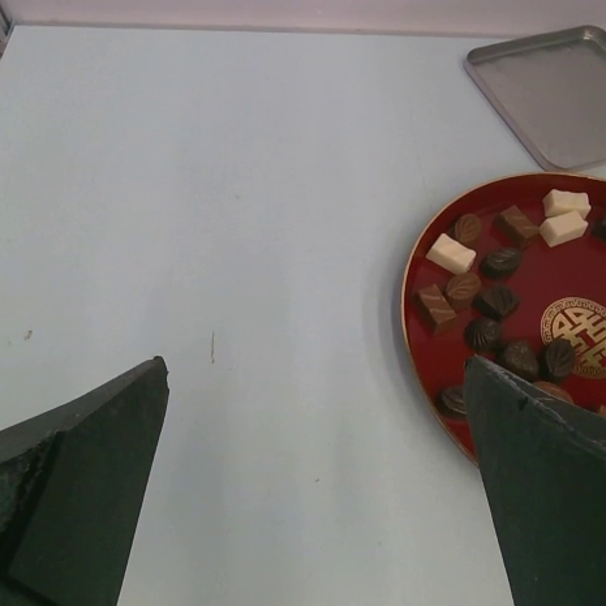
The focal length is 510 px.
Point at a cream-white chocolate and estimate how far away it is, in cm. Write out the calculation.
Pixel: (447, 253)
Opposite edges: (434, 244), (471, 266)
Span in the image = sqrt((471 - 434)^2 + (266 - 244)^2) = 43 px
Actual span ≈ 3.5 cm
Depth = focal length * actual span / span in the image = 510 * 3.5 / 43 = 41.5 cm
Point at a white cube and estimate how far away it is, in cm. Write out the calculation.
Pixel: (559, 202)
Opposite edges: (543, 203), (589, 204)
Span in the image = sqrt((589 - 543)^2 + (204 - 203)^2) = 46 px
Actual span ≈ 3.9 cm
Depth = focal length * actual span / span in the image = 510 * 3.9 / 46 = 43.2 cm
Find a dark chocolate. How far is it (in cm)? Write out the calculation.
Pixel: (495, 303)
Opposite edges: (484, 289), (509, 314)
Span in the image = sqrt((509 - 484)^2 + (314 - 289)^2) = 35 px
Actual span ≈ 2.7 cm
Depth = focal length * actual span / span in the image = 510 * 2.7 / 35 = 39.3 cm
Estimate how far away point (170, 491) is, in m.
0.33
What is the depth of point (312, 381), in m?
0.38
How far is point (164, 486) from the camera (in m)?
0.34
